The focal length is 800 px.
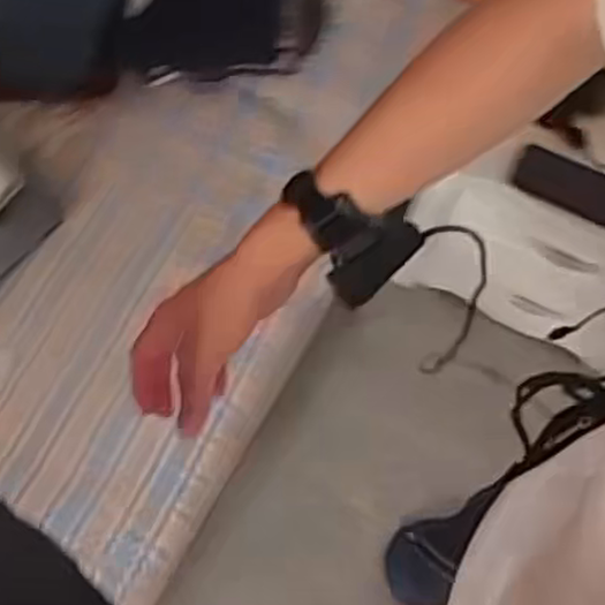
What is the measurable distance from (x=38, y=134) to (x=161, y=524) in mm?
635

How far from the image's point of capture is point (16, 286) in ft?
3.641

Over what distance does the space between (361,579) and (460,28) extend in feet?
3.678

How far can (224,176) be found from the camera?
3.894 ft

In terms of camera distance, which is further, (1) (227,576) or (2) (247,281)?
(1) (227,576)

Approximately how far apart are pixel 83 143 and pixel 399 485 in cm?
78.4

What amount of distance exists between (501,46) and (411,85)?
0.052 metres

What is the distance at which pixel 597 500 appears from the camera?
425 millimetres

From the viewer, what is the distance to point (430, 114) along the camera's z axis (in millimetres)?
477

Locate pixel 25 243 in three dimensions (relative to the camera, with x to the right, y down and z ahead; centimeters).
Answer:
(-40.7, -8.5, 112.2)

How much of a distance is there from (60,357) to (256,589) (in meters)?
0.538

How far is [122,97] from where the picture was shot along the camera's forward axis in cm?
121.0

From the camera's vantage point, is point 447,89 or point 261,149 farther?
point 261,149

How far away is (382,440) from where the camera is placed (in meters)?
1.443

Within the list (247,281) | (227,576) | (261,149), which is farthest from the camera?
(227,576)

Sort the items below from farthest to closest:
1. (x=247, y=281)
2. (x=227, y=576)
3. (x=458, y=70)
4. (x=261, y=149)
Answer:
(x=227, y=576)
(x=261, y=149)
(x=247, y=281)
(x=458, y=70)

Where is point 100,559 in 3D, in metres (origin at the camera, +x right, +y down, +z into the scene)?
(-0.245, 0.307, 0.966)

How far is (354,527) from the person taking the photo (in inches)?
56.01

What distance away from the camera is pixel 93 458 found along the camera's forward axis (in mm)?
1026

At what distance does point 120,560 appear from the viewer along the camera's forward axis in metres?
0.973

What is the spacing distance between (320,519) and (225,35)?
87.9cm

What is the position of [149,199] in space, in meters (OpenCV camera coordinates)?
(-0.230, -0.153, 1.162)
